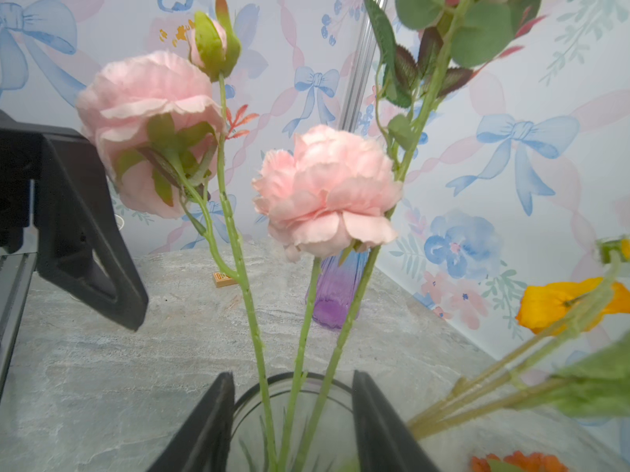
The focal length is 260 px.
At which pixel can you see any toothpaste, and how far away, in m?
Not found.
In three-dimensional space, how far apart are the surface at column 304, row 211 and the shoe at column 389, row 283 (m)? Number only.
Not found.
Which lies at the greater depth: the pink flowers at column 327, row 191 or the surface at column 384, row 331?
surface at column 384, row 331
